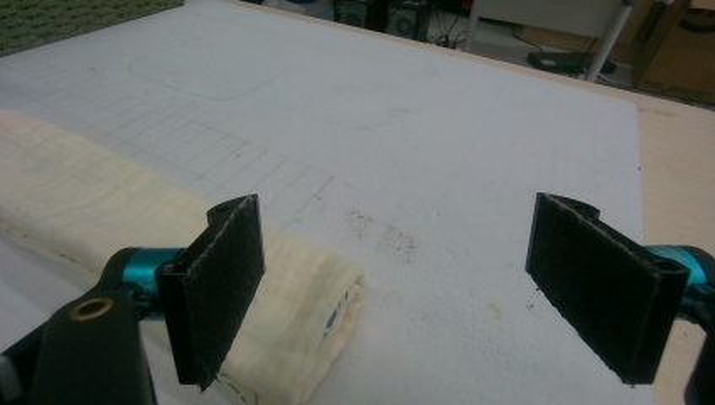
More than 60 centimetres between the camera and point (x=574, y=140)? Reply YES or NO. NO
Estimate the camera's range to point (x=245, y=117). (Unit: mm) Estimated at 310 millimetres.
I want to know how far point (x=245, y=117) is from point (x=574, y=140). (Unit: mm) They're about 277 millimetres apart.
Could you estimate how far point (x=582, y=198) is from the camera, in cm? Maybe 25.3 centimetres.
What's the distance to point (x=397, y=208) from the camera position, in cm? It's roughly 23.7 centimetres from the lens.
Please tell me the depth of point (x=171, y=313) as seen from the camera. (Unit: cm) Estimated at 6.6 centimetres.
